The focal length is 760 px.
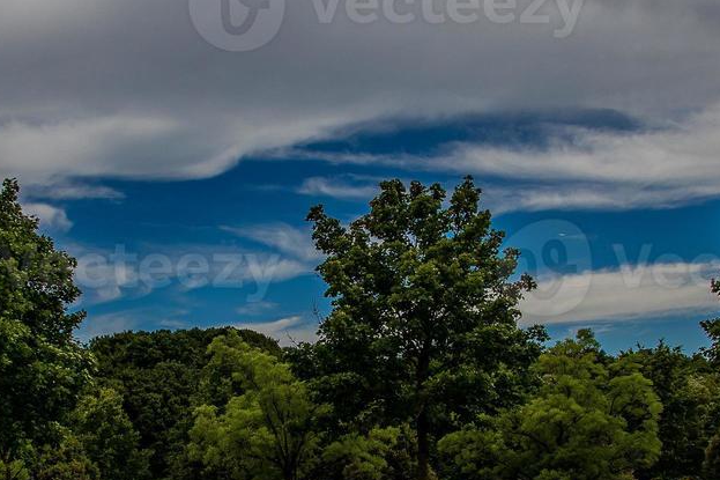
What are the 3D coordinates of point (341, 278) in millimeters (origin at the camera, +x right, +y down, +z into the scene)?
(-780, 1588, 29292)

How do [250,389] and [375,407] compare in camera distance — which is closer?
[375,407]

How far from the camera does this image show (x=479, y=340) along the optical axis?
91.2 ft

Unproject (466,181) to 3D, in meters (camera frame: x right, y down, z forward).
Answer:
(4.16, -2.20, 31.12)

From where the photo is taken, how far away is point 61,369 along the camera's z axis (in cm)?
2437

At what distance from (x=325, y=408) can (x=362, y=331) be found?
4094 mm

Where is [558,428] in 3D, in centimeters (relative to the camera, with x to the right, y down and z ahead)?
(1116, 1085, 4313)

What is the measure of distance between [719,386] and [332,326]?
45.4m

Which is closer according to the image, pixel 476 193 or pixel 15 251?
pixel 15 251

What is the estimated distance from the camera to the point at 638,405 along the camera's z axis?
45.3 m

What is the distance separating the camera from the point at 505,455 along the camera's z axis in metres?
44.0

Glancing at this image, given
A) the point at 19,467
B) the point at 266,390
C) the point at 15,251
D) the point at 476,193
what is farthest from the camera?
the point at 19,467

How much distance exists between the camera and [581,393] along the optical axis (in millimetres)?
42568

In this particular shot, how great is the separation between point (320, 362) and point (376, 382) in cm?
228

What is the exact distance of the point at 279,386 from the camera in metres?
37.9

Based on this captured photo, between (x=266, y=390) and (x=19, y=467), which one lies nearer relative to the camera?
(x=266, y=390)

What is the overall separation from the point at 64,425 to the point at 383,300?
12586mm

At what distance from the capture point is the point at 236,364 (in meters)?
39.4

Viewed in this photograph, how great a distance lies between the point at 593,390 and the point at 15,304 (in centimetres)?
3081

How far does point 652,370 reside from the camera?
242ft

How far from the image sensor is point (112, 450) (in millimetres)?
73329

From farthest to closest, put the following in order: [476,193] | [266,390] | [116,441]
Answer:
[116,441] > [266,390] > [476,193]

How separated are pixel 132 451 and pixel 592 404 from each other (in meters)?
51.0
